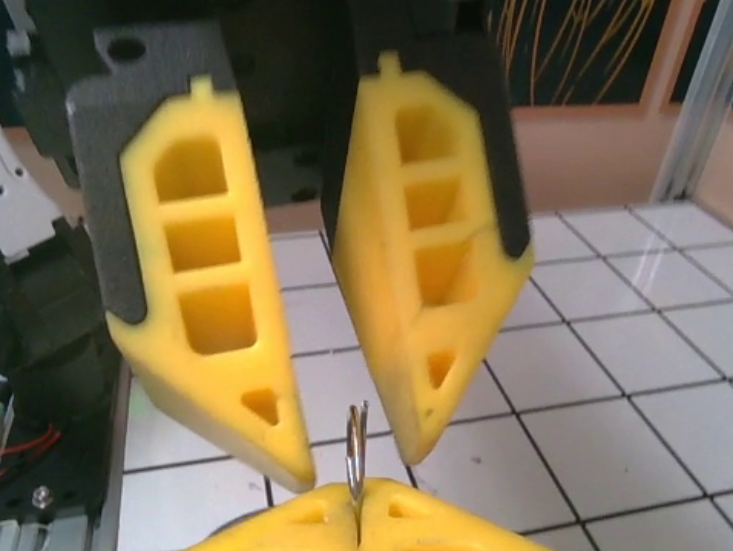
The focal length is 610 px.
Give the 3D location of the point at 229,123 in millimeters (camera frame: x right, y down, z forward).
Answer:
(-22, -24, 95)

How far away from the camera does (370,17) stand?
10.5 centimetres

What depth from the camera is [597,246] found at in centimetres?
70.9

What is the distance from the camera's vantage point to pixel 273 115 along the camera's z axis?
0.431 ft

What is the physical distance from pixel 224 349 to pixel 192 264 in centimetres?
1.6

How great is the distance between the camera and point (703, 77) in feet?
2.612

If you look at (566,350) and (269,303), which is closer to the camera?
(269,303)

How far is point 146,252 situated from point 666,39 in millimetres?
842

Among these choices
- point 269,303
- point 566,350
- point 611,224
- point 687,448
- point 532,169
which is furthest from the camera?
point 532,169

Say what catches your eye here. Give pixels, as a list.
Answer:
- keyring (354, 445)

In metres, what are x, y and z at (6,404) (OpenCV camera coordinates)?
(-0.280, 0.100, 0.456)

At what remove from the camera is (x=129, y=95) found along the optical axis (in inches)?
3.68

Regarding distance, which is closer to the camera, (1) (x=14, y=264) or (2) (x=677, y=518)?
(1) (x=14, y=264)

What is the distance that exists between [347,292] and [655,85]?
80.4 cm

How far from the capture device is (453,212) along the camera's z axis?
0.355 feet

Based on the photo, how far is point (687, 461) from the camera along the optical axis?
1.482 feet

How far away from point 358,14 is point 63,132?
0.064 meters

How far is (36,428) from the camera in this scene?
423 millimetres
